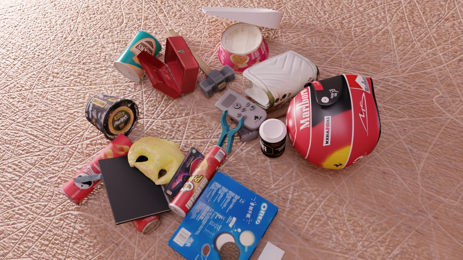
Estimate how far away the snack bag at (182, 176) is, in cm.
94.0
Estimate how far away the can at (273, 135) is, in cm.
92.3
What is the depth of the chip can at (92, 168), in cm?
97.9
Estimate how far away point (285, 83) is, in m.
0.955
